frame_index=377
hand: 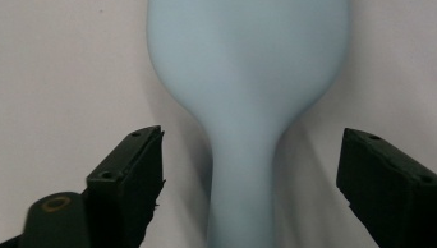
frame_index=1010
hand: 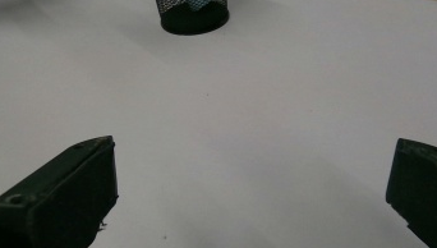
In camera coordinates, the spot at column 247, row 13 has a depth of 33.5 cm.
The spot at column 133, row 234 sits 15.7 cm from the camera.
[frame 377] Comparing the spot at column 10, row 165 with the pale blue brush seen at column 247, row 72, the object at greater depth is the spot at column 10, row 165.
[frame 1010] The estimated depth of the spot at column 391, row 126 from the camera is 19.0 cm.
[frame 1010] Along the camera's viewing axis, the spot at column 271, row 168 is 17.8 cm out.
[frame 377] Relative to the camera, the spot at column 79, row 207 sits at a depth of 6.1 cm.
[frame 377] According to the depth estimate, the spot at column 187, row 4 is 9.1 cm from the camera.
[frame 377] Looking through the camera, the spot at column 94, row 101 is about 13.2 cm away.
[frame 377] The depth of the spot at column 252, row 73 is 9.1 cm.
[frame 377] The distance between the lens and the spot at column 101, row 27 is 14.0 cm.
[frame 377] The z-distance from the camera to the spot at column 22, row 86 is 13.6 cm.
